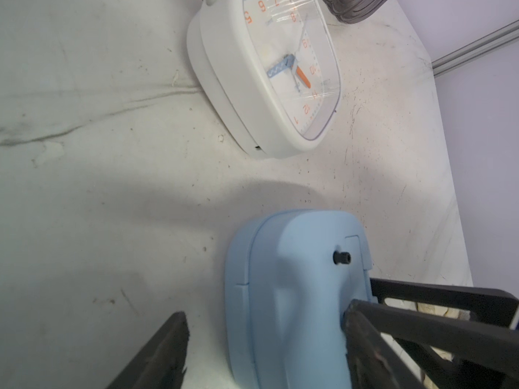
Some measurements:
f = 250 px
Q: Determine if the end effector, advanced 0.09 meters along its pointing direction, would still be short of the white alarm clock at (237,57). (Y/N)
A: N
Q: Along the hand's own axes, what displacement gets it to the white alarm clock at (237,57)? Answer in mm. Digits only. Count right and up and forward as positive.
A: -14, 86, 59
